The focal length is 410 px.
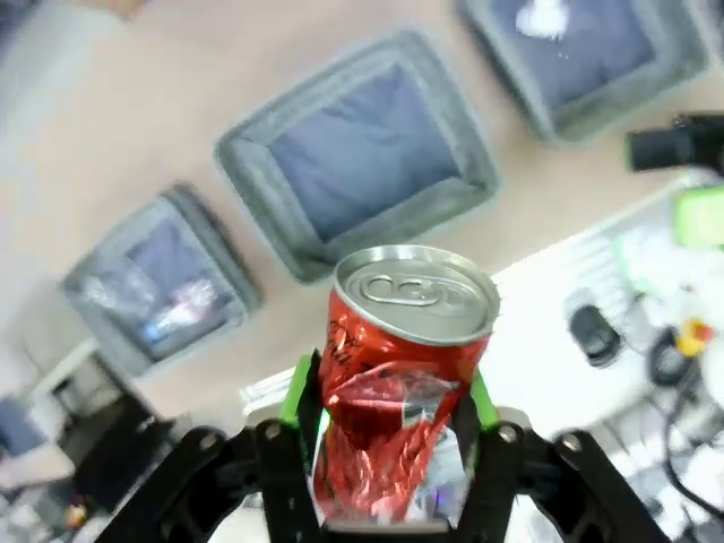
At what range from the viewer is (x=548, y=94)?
449mm

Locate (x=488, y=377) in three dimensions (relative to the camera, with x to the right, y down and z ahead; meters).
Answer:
(0.247, 0.204, 0.790)

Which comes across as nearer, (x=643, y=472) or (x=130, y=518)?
(x=130, y=518)

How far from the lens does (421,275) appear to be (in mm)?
127

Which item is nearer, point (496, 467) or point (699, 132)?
point (496, 467)

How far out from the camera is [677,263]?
1.779ft

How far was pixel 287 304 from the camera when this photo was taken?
0.60 m

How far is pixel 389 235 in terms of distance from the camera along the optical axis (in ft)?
1.76

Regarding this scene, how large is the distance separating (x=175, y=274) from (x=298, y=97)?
32.7 centimetres

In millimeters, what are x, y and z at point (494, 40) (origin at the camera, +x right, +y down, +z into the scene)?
(135, -246, 366)

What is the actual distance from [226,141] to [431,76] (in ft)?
0.86

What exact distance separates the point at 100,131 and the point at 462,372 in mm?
649

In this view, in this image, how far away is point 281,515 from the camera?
79mm

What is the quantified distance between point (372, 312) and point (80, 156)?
0.66 m

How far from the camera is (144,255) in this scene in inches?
23.10

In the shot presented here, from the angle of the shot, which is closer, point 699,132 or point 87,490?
point 699,132

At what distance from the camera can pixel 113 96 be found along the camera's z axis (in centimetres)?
49.5
